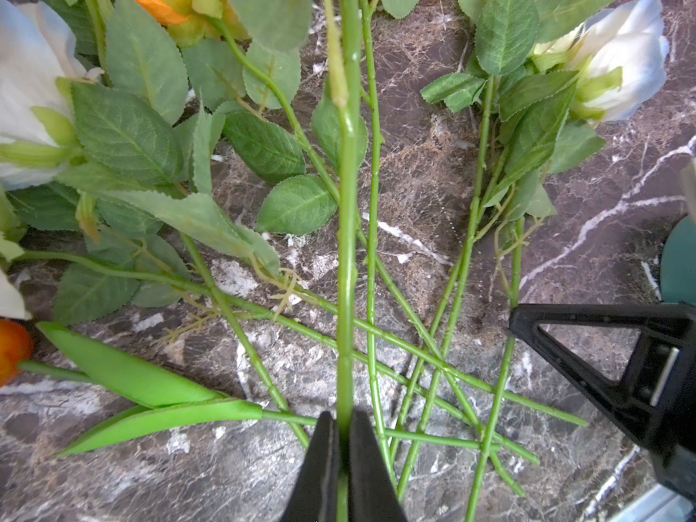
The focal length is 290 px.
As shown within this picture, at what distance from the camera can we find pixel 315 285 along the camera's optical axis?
0.199 meters

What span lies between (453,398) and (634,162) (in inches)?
10.28

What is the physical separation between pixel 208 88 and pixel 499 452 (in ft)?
1.037

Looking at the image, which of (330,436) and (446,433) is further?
(446,433)

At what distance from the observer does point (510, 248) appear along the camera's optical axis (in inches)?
9.05

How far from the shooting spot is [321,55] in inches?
8.13

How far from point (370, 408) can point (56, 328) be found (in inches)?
7.38

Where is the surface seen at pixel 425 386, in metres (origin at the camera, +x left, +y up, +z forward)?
(-0.056, -0.085, 0.213)

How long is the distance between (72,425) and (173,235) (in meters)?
0.116

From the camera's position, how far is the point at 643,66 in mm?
173

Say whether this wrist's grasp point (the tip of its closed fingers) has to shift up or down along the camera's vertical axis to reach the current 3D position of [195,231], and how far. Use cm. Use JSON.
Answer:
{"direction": "up", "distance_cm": 6.3}

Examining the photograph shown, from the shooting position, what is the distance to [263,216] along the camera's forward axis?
0.169m

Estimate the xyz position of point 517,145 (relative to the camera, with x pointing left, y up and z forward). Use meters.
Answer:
(-0.110, 0.071, 0.192)

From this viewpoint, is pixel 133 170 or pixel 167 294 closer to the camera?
pixel 133 170

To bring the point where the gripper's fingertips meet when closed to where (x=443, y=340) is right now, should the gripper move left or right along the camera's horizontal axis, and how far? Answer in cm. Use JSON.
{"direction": "right", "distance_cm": 7.2}

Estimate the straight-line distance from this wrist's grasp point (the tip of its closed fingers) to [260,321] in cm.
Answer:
11.1

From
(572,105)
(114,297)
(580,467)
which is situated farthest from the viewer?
(580,467)

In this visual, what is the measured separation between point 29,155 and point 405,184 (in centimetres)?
20.7

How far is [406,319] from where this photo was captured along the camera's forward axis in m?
0.212

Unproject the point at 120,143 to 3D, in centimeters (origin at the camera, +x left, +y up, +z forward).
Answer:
(11.4, 5.5, 14.3)

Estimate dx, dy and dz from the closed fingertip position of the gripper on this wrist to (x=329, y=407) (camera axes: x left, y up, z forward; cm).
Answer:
(1.1, -4.3, 10.2)

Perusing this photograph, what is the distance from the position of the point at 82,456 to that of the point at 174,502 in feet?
0.190

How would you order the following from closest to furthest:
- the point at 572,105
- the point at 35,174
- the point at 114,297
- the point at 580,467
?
the point at 35,174 → the point at 114,297 → the point at 572,105 → the point at 580,467

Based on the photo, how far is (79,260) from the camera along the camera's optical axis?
0.162m

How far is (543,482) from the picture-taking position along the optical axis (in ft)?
0.766

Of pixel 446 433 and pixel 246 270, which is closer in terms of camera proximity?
pixel 246 270

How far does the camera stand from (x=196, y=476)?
17.8 centimetres
